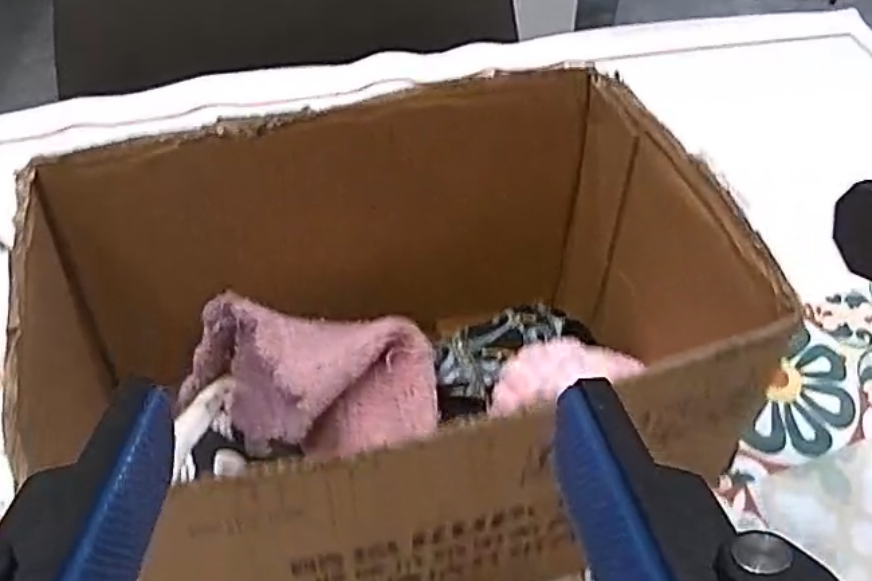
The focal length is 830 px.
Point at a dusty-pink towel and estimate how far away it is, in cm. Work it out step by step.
Position in the image: (332, 389)
Opposite edges: (190, 367), (436, 403)
Size in pixels = √((436 − 190)² + (403 − 367)²) = 249 px
True size ≈ 9.6 cm
Depth = focal length × true size / size in pixels = 830 × 9.6 / 249 = 32.0 cm
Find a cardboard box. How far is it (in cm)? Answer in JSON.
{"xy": [443, 208], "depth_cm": 34.7}
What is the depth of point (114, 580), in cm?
8.9
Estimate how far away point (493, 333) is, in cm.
34.9
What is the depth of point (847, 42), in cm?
62.7
